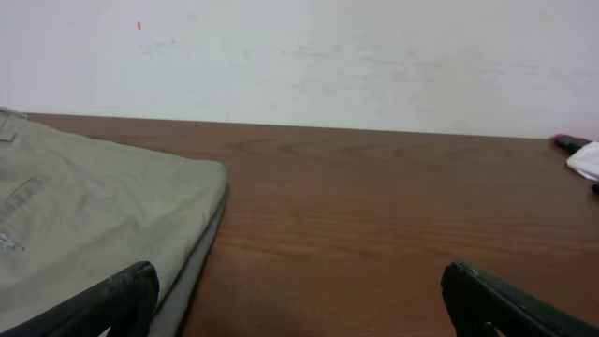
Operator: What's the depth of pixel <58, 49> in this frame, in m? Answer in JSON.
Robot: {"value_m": 0.510}
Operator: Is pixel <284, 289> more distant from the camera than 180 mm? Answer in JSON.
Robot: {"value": true}
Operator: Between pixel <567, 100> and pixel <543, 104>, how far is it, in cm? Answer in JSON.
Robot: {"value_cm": 5.5}
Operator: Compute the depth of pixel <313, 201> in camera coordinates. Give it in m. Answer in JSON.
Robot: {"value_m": 0.408}
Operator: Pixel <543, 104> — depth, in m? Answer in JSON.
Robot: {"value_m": 0.653}
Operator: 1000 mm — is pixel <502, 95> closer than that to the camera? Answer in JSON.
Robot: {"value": true}
